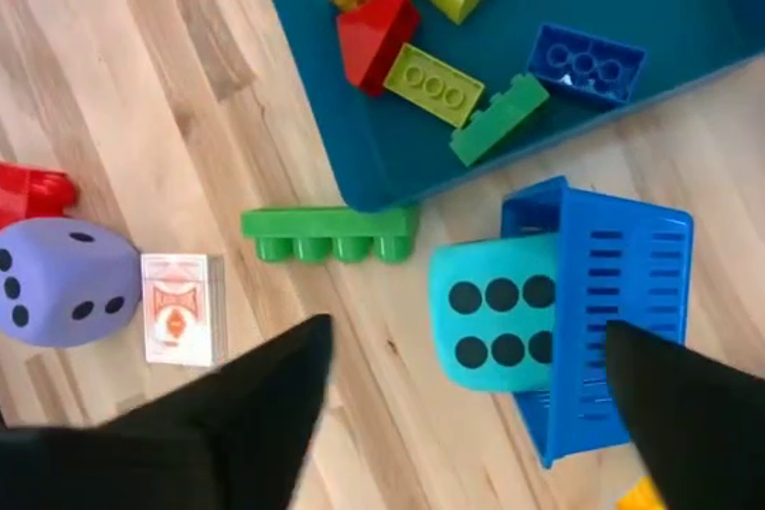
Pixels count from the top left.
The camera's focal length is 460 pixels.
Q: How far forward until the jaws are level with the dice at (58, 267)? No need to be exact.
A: About 0.21 meters
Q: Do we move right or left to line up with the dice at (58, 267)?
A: Left
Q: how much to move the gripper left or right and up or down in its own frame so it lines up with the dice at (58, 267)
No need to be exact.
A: 0.28 meters left, 0.07 meters down
